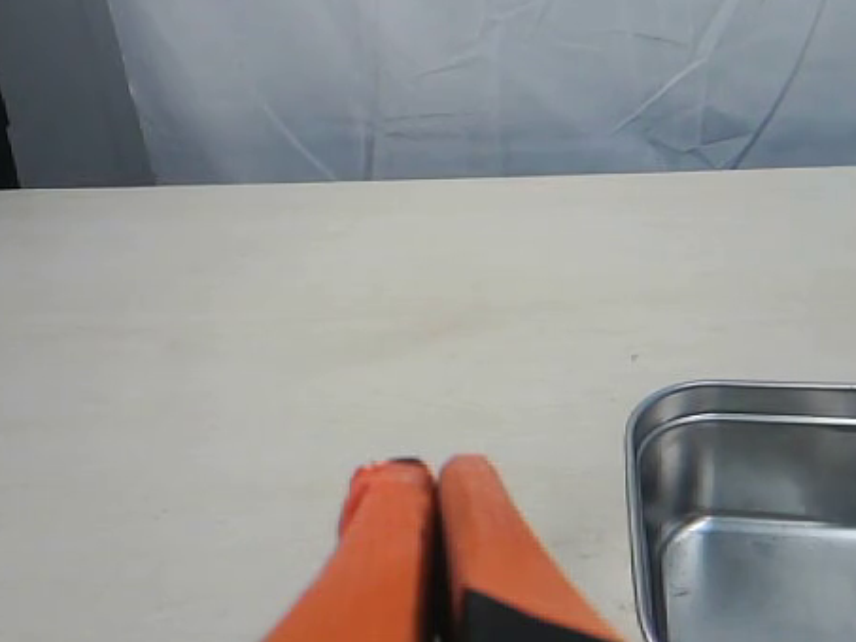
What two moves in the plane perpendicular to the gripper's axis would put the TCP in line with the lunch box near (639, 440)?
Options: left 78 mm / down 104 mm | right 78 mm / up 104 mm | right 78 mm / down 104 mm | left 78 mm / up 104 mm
right 78 mm / down 104 mm
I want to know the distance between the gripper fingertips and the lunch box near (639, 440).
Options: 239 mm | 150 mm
239 mm
